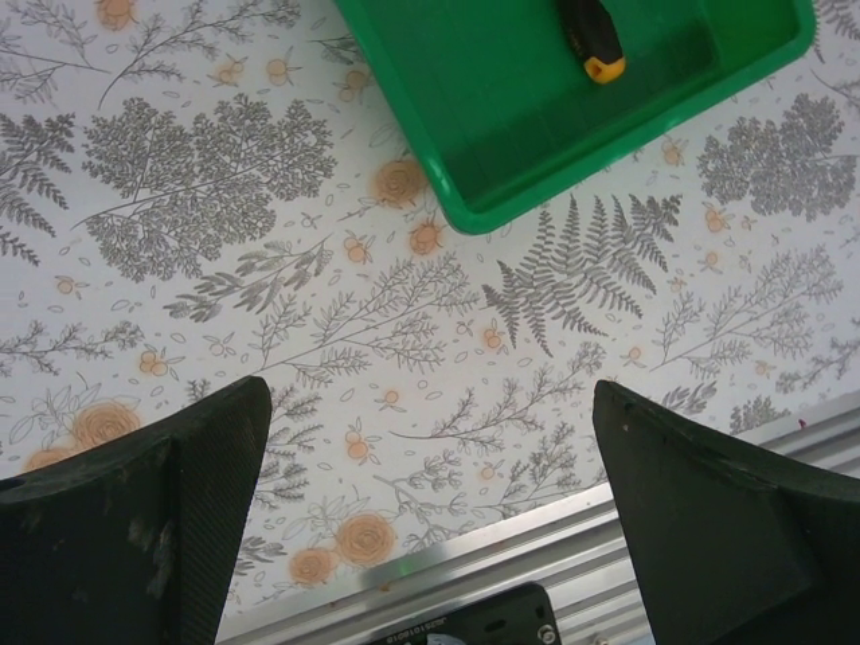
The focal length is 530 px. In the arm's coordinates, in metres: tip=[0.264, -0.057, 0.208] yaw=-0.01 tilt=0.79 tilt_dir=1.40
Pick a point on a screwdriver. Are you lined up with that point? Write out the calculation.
Screwdriver: pixel (586, 20)
Spot straight below the gripper: (383, 323)
Gap right in the picture ≈ 0.125 m
Gap up in the picture ≈ 0.187 m
Picture right, in the arm's axes = (cos(yaw), sin(yaw)) = (cos(-0.01), sin(-0.01)) = (1.000, -0.010)
Picture up, in the arm's axes = (-sin(yaw), cos(yaw)) = (0.010, 1.000)
Move = gap right × picture right + gap up × picture up = 0.125 × (1.000, -0.010) + 0.187 × (0.010, 1.000) = (0.127, 0.186) m
New position = tip + move = (0.264, -0.057) + (0.127, 0.186) = (0.391, 0.129) m
Length of the move = √(0.127² + 0.186²) = 0.225 m
Lined up (within 0.02 m)? 0.225 ≥ 0.02, so no
